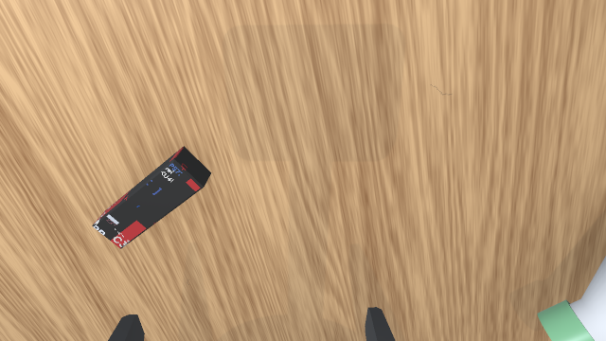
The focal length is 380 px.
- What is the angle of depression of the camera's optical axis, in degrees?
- 61 degrees
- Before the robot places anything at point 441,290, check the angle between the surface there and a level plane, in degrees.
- 0 degrees
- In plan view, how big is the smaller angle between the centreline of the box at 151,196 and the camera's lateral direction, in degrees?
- 39 degrees
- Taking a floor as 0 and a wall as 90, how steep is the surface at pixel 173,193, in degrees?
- 0 degrees
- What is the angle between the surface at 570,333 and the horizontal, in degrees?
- 69 degrees
